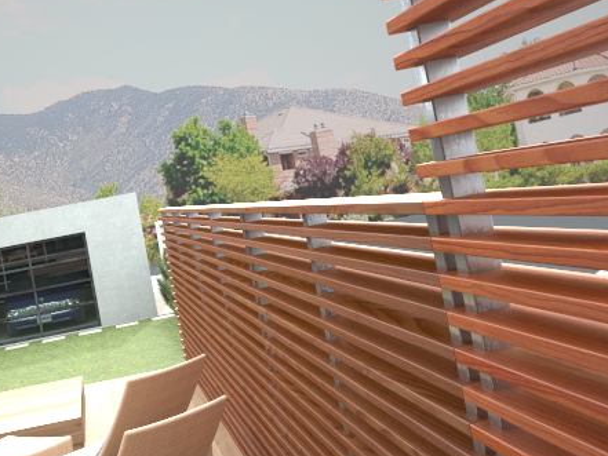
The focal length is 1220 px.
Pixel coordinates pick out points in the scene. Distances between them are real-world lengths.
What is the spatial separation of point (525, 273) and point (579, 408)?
0.46 m

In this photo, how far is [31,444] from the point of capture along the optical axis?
9.05m

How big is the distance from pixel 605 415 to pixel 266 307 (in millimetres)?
4163

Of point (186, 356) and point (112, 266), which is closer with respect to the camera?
point (186, 356)

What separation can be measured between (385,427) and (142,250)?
23.8 m

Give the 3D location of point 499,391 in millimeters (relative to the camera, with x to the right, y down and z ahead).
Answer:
(420, 349, 2785)

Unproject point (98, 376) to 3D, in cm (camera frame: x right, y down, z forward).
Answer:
(-315, 226, 1887)

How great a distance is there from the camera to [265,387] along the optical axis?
7035 millimetres

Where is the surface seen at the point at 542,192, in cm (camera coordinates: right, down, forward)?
(44, -7, 234)

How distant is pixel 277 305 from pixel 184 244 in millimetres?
5876

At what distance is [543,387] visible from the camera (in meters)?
2.37

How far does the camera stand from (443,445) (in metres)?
3.20

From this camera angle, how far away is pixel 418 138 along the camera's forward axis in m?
2.82

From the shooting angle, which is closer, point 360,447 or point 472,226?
point 472,226

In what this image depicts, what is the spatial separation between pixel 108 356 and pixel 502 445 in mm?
19159

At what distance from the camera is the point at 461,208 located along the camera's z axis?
2.62m

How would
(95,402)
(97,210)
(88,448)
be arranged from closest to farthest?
1. (88,448)
2. (95,402)
3. (97,210)

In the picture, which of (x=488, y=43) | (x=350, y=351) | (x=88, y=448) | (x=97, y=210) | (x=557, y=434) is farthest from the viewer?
(x=97, y=210)

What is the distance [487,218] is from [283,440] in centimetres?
383

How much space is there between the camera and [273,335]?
596 cm

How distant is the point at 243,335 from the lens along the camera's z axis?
7.42 m

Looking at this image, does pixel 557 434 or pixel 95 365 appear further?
pixel 95 365

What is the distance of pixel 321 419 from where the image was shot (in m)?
5.03
